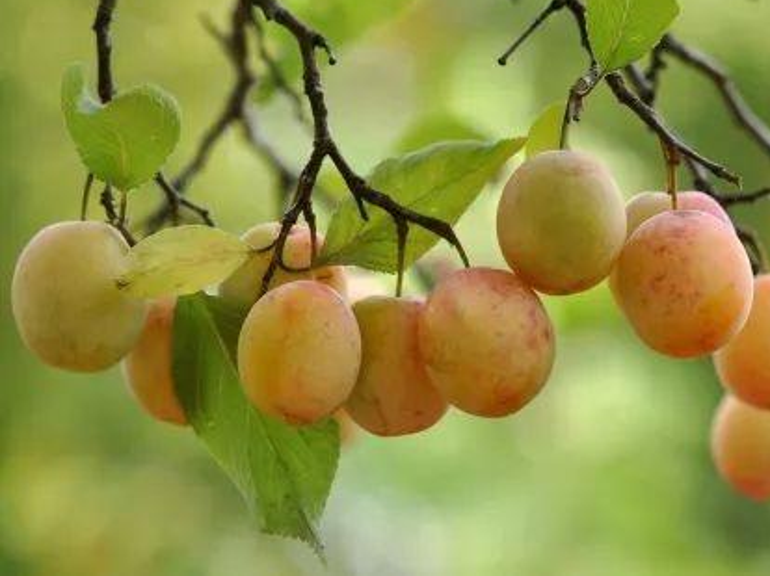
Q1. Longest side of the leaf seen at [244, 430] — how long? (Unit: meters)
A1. 0.066

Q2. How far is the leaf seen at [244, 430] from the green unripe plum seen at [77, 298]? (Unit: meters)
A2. 0.049

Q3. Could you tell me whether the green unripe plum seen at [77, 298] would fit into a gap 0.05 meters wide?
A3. Yes

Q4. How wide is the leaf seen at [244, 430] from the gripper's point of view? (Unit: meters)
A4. 0.029

